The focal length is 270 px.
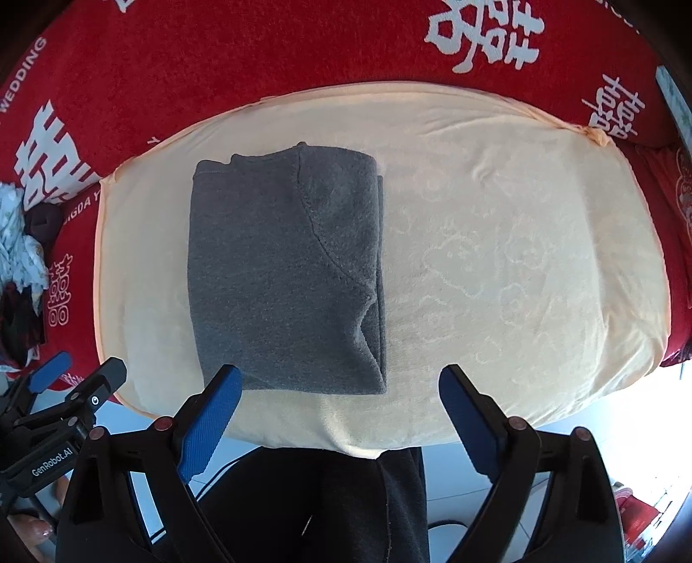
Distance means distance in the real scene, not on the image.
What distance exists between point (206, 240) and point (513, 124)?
49.0cm

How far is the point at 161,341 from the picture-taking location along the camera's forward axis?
32.9cm

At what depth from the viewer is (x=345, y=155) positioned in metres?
0.260

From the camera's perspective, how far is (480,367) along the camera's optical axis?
26.9cm

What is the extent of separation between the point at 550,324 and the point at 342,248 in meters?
0.279

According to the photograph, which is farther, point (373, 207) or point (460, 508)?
point (460, 508)

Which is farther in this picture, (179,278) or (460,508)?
(460,508)

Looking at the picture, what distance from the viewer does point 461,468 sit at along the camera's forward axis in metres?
0.848

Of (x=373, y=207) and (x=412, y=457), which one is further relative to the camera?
(x=412, y=457)

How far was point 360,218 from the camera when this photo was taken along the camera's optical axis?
9.73 inches

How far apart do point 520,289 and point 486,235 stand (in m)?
0.079

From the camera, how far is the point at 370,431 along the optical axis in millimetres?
278

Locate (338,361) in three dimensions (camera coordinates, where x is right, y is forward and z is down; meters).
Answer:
(-0.003, 0.229, 0.059)

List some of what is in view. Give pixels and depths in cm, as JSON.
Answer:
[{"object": "cream cushion", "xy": [519, 243], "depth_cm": 27.9}]

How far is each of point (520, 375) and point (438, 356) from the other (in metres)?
0.116

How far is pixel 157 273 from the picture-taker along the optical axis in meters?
0.343

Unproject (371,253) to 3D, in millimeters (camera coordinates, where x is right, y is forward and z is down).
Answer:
(27, 244, -38)

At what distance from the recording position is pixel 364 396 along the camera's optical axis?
0.278 metres
